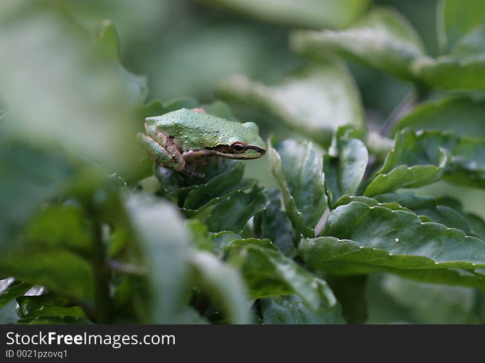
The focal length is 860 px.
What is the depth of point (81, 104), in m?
0.168
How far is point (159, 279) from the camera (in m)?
0.150
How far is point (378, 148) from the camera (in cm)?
24.1
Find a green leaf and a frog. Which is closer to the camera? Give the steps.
Green leaf: pixel (303, 99), depth ≈ 28.5 cm
Frog: pixel (198, 139), depth ≈ 24.6 cm
Comparison: 24.6 < 28.5
Answer: frog
